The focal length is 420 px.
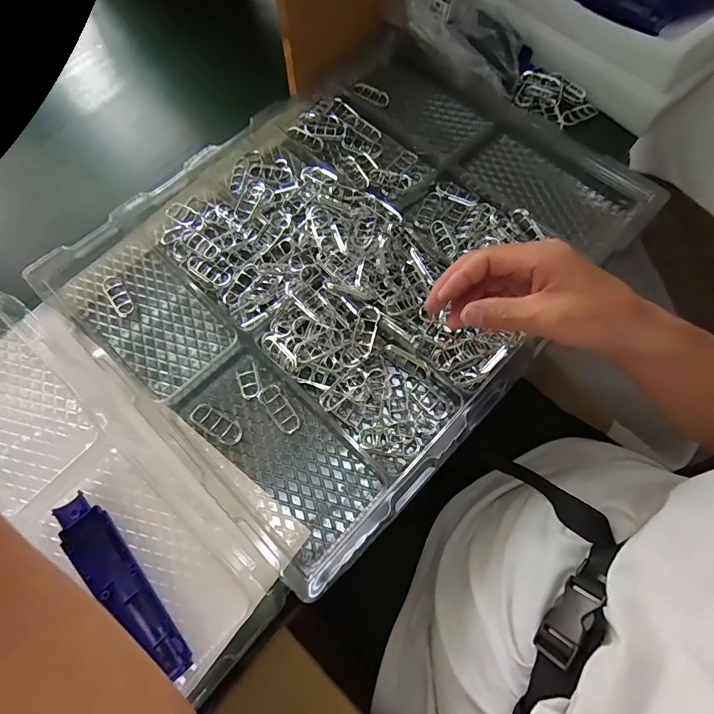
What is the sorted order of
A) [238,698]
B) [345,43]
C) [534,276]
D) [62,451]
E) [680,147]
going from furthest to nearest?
[680,147]
[345,43]
[238,698]
[62,451]
[534,276]

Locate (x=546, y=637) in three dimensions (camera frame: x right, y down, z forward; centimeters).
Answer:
(13.9, 20.5, 30.4)

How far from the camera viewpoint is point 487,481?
502 millimetres

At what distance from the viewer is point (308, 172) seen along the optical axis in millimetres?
496

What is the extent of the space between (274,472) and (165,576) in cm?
12.2

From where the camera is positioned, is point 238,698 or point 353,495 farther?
point 238,698

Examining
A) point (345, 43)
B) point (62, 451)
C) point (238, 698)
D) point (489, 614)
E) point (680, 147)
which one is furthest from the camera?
point (680, 147)

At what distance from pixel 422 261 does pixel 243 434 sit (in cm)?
25.4

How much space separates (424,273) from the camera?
436 millimetres

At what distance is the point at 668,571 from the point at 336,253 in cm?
36.7

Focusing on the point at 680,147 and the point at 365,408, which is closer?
the point at 365,408

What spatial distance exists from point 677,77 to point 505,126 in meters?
0.203

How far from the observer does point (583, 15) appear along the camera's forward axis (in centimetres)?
52.3

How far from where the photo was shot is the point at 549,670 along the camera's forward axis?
11.70 inches

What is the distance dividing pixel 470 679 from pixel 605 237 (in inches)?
17.92

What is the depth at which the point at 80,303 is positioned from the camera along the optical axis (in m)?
0.449

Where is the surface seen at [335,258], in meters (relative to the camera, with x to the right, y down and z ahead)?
(-0.022, -0.100, 0.424)

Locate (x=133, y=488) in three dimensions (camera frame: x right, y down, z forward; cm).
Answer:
(-20.4, 12.0, 37.9)

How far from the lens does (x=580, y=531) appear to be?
339 mm

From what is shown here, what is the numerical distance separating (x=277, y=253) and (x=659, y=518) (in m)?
0.408

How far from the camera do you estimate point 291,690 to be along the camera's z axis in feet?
1.554

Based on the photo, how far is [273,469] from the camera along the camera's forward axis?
0.387 m

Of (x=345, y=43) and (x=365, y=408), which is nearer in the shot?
(x=365, y=408)
